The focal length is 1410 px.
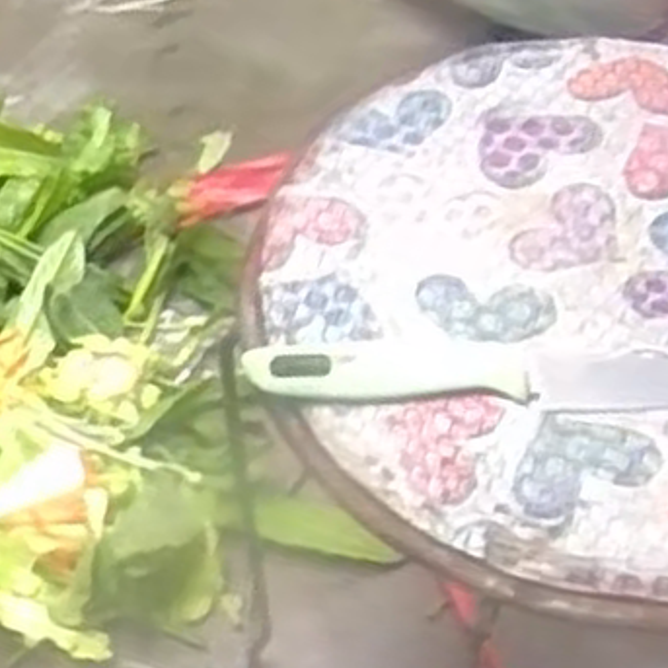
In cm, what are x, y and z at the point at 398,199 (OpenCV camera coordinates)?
(3.0, -6.3, 65.9)

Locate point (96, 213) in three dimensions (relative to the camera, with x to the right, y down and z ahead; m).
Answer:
(-0.185, -0.094, 1.085)

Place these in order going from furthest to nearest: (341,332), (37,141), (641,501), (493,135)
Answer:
(37,141)
(493,135)
(341,332)
(641,501)

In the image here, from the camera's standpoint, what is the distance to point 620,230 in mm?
654

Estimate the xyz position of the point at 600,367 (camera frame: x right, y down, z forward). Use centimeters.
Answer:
(11.0, 1.3, 59.6)

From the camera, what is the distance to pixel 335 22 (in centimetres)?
132.4

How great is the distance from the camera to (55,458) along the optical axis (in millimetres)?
896

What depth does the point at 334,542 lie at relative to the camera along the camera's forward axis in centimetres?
91.8

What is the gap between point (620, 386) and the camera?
589 millimetres

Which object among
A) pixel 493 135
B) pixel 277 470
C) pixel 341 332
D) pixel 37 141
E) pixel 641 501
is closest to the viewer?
pixel 641 501

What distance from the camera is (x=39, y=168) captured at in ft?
3.662

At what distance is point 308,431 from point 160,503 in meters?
0.357

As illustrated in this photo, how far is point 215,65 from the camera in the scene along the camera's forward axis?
1.298m

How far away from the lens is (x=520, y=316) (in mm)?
618

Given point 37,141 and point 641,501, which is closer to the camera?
point 641,501

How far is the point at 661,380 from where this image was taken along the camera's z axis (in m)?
0.591

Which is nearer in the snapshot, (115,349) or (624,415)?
(624,415)

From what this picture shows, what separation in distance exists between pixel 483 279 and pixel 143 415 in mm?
407

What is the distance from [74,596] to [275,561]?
13.2cm

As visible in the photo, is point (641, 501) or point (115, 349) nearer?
point (641, 501)

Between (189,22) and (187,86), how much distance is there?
3.39 inches

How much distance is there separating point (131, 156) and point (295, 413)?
607 mm

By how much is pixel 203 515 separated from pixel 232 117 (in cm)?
47.2
